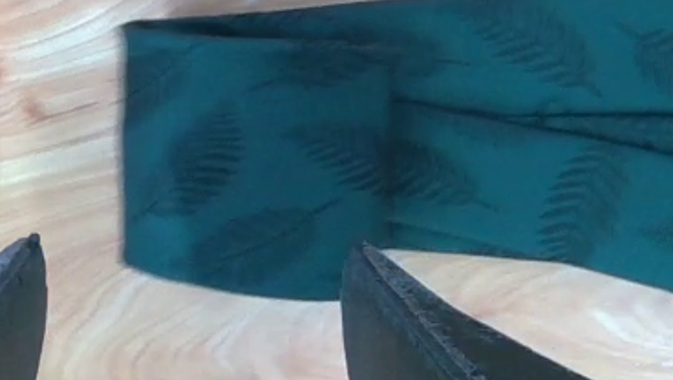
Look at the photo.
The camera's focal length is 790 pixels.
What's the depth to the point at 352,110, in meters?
approx. 0.189 m
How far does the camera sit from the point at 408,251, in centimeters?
approx. 22.9 cm
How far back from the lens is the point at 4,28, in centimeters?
approx. 24.3 cm
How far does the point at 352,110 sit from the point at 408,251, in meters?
approx. 0.056 m
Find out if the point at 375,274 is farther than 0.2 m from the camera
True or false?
false
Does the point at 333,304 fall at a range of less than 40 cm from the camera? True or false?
true
